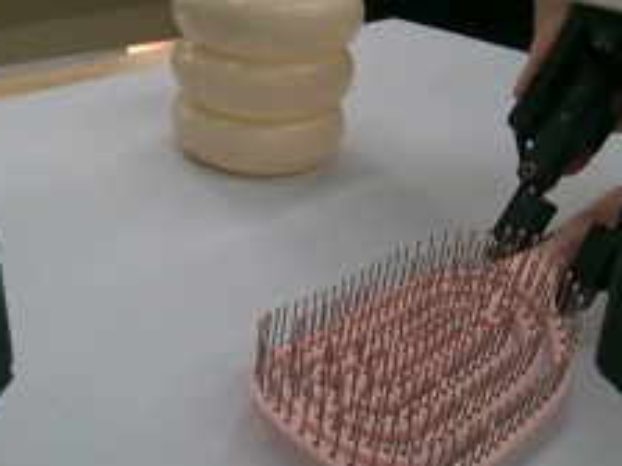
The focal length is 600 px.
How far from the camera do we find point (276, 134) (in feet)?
1.059

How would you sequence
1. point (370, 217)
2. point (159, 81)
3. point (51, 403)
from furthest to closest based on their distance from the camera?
point (159, 81) > point (370, 217) > point (51, 403)

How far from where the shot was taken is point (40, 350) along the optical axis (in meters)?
0.208

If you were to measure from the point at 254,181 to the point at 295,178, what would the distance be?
0.080ft

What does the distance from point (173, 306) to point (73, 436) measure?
71 millimetres

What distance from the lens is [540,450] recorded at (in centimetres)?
20.4

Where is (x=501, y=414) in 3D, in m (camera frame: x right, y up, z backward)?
(0.057, -0.056, -0.191)

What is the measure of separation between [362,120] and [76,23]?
1404 mm

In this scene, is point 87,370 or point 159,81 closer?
point 87,370

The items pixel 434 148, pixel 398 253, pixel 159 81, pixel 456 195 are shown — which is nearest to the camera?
pixel 398 253

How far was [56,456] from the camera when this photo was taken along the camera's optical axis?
173 millimetres

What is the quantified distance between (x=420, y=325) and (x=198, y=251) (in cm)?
10.8

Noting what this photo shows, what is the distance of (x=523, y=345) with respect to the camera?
0.215 meters

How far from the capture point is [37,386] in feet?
0.637

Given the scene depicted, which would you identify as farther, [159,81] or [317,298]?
[159,81]

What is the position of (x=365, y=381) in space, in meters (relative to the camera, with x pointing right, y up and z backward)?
(0.016, -0.046, -0.191)

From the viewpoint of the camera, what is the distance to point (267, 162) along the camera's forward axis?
328 mm

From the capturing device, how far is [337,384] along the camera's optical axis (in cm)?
18.8

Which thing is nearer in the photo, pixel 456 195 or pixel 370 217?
pixel 370 217

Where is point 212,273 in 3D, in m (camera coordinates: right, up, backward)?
(-0.044, -0.018, -0.262)

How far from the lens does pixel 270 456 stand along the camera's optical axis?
0.609ft

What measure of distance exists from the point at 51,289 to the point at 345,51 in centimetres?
19.8

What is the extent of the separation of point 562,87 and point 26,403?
228 millimetres
